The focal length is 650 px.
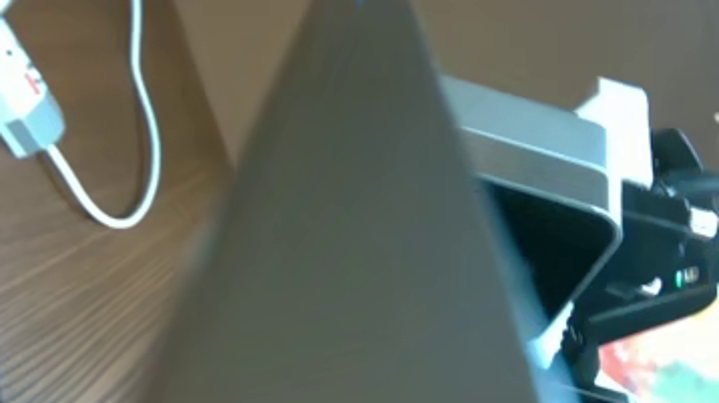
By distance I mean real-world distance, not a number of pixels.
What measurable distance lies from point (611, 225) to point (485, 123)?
0.028 m

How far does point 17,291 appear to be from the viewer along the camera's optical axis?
18.49 inches

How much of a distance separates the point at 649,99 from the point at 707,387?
206.1 centimetres

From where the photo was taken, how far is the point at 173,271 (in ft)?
2.296

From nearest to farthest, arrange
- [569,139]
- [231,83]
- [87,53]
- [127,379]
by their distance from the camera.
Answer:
[569,139] < [127,379] < [87,53] < [231,83]

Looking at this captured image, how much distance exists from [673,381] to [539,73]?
6.808 ft

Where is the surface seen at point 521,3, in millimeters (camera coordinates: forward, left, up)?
(844, -204, 248)

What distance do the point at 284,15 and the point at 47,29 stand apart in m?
0.358

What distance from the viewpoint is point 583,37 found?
84.3 cm

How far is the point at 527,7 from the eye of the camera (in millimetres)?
844

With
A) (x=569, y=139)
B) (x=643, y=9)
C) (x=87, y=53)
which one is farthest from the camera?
(x=643, y=9)

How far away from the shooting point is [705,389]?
8.043ft

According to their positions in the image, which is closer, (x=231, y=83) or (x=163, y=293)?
(x=163, y=293)

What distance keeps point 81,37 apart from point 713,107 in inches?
29.75

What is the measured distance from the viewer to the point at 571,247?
117 mm

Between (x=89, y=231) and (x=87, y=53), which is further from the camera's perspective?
(x=87, y=53)

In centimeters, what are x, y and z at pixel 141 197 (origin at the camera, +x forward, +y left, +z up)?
(67.9, 22.5, 0.3)

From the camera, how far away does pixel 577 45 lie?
33.34 inches

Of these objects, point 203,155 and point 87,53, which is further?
point 203,155

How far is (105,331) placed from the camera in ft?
1.821

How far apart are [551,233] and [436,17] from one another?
0.790 meters

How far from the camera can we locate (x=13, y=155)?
20.14 inches

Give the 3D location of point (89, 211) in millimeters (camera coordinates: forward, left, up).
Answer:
(582, 240, -10)
